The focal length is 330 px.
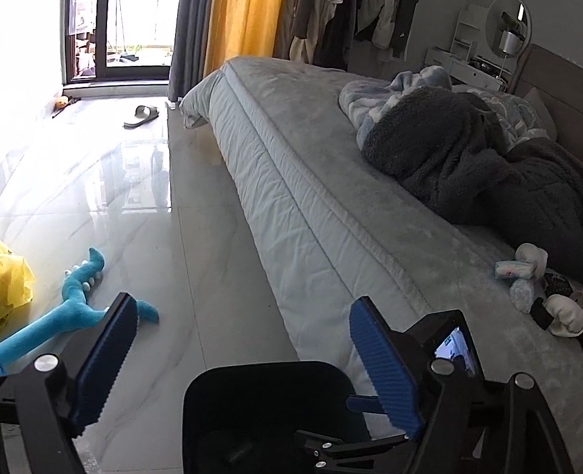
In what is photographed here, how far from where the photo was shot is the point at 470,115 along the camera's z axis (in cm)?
46.1

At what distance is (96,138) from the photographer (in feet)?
4.114

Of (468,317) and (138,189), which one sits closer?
(468,317)

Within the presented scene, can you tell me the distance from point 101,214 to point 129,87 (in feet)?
4.006

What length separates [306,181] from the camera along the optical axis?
21.00 inches

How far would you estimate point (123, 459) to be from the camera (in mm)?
443

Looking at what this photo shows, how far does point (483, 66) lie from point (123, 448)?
284.4 cm

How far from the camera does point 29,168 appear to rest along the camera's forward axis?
0.983m

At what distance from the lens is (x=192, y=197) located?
1089 millimetres

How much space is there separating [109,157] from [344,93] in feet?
3.274

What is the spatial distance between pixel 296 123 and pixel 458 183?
1.166 feet

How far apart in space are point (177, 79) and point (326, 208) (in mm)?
1592

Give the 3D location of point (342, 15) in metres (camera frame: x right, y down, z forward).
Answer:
(0.342, -1.254, 1.534)

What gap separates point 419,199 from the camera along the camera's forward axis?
0.489 meters

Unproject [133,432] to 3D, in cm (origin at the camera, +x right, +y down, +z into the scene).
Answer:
(-28.8, 39.1, 49.2)

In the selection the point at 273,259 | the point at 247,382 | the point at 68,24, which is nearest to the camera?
the point at 247,382

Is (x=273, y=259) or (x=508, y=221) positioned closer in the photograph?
(x=508, y=221)

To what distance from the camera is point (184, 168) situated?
121.2 centimetres

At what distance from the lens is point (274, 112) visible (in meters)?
0.688

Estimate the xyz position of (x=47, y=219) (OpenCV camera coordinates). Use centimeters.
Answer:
(-77.3, -4.3, 82.3)

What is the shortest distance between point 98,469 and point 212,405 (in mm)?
327

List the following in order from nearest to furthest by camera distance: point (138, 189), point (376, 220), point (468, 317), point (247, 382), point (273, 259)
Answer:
point (468, 317) < point (247, 382) < point (376, 220) < point (273, 259) < point (138, 189)

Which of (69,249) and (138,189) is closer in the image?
(69,249)
